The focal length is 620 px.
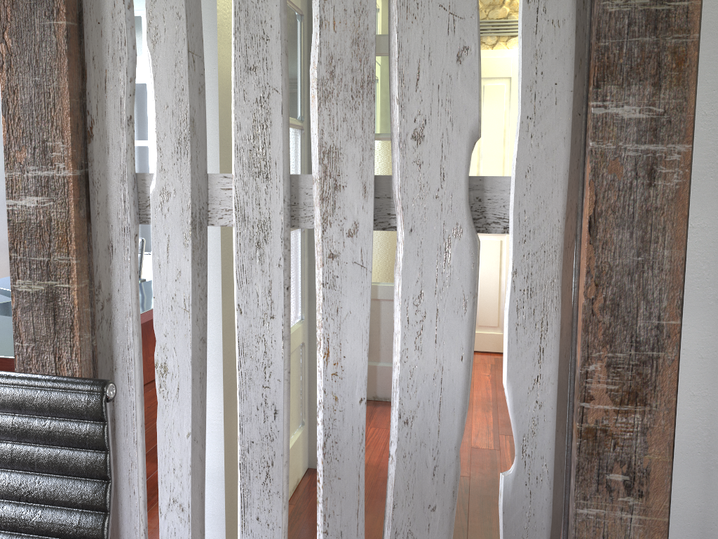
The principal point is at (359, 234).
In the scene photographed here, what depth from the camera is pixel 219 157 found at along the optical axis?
166 cm

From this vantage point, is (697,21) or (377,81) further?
(377,81)

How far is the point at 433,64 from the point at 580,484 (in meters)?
0.90

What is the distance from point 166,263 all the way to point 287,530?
680 mm

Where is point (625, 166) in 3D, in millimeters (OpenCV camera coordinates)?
(501, -128, 1170)

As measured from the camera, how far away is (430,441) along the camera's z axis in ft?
4.41

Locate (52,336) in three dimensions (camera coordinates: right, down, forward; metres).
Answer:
(-0.72, 0.24, 1.45)

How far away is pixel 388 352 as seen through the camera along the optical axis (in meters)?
3.77

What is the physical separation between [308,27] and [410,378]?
1.88m

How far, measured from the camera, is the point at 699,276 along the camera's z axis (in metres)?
1.16

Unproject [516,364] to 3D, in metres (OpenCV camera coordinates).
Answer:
(0.33, 0.27, 1.29)

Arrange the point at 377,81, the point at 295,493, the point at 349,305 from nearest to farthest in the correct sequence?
the point at 349,305
the point at 295,493
the point at 377,81

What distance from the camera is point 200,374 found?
1445 millimetres

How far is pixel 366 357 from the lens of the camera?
1.35m

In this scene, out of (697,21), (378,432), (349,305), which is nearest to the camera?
(697,21)

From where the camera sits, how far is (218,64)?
5.35 feet

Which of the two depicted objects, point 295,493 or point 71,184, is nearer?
point 71,184

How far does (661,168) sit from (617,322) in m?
0.30

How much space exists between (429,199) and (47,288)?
90 cm

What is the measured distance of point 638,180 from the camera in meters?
1.17

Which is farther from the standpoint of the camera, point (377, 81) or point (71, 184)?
point (377, 81)

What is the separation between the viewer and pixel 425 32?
1258 mm

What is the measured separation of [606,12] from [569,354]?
67 centimetres
